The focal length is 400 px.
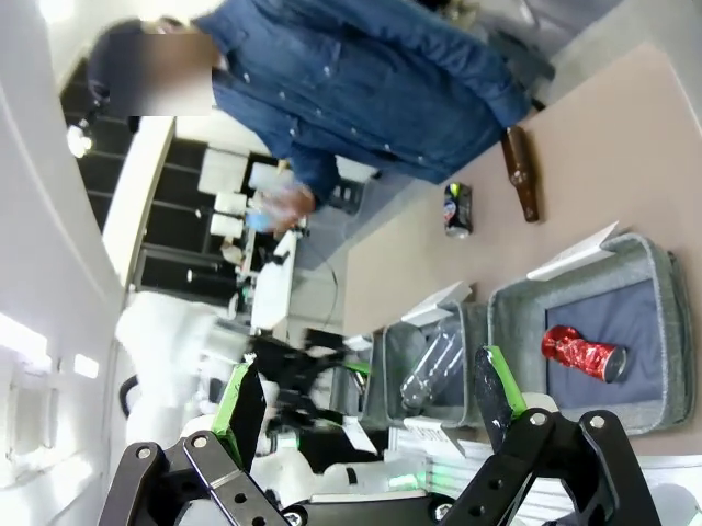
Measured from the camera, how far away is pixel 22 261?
1.95m

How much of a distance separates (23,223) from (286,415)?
242.1 centimetres

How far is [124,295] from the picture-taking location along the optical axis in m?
5.18

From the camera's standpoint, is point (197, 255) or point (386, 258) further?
point (197, 255)

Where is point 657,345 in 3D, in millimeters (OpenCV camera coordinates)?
(387, 95, 397)

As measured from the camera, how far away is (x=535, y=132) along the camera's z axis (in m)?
0.67

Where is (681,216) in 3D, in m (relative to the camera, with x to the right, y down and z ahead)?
(0.430, -0.071, 0.392)

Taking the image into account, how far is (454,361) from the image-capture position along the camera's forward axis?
0.77 m

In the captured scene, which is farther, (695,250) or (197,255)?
(197,255)

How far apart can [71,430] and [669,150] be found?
4420 millimetres

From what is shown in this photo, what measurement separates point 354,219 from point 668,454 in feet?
12.45

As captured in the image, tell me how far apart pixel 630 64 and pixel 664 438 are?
1.819ft

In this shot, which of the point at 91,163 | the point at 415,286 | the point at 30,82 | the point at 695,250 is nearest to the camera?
the point at 695,250

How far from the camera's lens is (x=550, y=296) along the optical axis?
0.58 m

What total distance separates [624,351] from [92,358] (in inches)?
187.01

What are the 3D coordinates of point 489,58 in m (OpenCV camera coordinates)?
(0.286, -0.437, 0.715)

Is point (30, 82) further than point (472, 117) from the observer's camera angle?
Yes

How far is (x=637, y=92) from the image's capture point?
460mm

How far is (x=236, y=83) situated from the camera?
787 millimetres

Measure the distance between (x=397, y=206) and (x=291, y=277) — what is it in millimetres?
1309

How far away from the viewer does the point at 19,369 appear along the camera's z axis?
1969 mm

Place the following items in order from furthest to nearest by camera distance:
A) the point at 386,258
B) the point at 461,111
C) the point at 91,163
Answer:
the point at 91,163
the point at 386,258
the point at 461,111

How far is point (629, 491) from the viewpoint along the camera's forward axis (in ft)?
0.22
